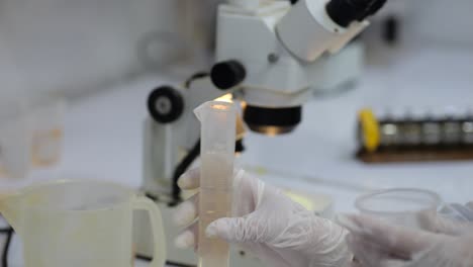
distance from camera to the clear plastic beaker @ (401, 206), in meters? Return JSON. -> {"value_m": 1.231}
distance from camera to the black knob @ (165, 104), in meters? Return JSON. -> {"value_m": 1.337}
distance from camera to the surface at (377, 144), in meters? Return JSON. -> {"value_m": 1.715}
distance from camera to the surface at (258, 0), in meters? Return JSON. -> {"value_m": 1.306}
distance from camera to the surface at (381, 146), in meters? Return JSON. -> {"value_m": 1.716}
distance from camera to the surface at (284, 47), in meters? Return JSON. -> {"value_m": 1.288}
